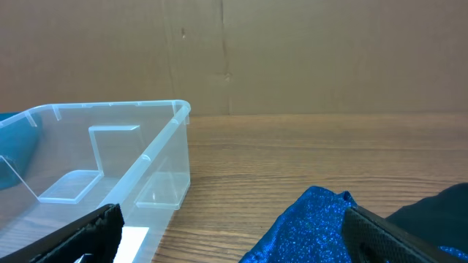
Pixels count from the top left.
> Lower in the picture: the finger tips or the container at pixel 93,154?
In the picture, the finger tips appear lower than the container at pixel 93,154.
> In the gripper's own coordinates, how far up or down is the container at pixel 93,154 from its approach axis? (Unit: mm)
Move the gripper 137 mm down.
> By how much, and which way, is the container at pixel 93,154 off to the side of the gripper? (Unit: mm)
Roughly 243 mm left.
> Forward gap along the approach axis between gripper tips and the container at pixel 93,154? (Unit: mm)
Roughly 282 mm ahead of the tips.
